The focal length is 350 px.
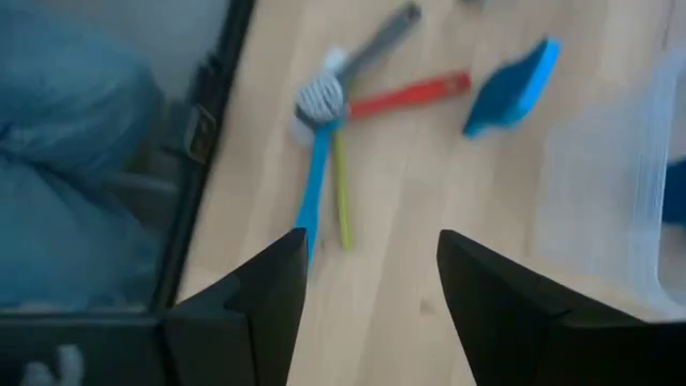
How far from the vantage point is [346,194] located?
0.344 meters

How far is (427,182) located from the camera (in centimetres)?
36.0

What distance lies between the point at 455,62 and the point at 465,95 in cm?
3.7

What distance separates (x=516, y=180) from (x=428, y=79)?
0.463ft

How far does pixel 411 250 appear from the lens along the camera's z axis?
356mm

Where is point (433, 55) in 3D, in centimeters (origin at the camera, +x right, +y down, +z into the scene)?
(9.7, -14.6, 36.7)

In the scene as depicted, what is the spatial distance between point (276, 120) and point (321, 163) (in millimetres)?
78

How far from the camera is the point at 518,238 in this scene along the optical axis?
0.363 metres

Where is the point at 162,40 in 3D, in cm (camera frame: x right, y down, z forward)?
(-18.2, -15.5, 35.0)

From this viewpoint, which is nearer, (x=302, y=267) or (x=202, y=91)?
(x=302, y=267)

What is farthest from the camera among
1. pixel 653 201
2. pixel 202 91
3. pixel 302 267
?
pixel 202 91

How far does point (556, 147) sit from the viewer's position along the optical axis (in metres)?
0.370

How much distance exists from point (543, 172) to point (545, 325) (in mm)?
362

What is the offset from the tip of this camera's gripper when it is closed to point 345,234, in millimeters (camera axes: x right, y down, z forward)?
(-7, 21, 230)

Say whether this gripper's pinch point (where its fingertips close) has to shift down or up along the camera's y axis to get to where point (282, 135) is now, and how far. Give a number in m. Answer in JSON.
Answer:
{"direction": "up", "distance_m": 0.077}

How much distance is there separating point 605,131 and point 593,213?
9.1 centimetres

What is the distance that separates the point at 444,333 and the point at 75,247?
0.378 m

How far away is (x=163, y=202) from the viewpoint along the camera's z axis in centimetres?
34.0

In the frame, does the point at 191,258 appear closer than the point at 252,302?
No

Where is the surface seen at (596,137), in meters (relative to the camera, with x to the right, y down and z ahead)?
(0.277, -0.060, 0.374)

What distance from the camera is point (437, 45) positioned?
0.367 meters

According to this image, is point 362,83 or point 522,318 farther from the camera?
point 362,83

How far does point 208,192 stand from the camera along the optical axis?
34.6 centimetres

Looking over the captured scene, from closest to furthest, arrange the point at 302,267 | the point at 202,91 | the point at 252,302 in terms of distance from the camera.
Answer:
the point at 252,302 < the point at 302,267 < the point at 202,91

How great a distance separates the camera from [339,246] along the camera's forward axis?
351 millimetres

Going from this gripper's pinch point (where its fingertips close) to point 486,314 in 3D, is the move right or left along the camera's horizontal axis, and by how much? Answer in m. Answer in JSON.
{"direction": "right", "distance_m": 0.022}

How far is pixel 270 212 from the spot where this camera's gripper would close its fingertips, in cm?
25.3
